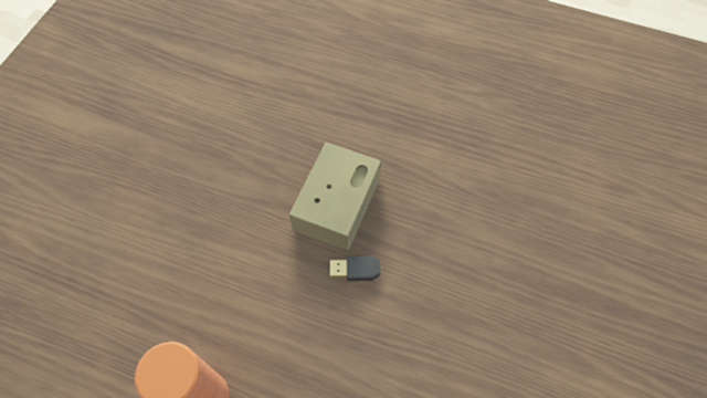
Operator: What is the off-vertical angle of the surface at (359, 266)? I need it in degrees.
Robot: 90°.
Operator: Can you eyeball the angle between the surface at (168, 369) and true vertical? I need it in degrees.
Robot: 90°.
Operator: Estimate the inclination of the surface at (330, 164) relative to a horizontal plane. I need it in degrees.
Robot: 0°.
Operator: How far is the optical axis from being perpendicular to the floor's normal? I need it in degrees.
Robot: 63°.
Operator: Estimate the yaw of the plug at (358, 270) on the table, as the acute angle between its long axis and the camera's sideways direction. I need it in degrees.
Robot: 1°.
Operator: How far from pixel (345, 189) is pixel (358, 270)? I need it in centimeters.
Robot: 6cm.
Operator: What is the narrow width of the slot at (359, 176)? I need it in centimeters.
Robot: 1cm.
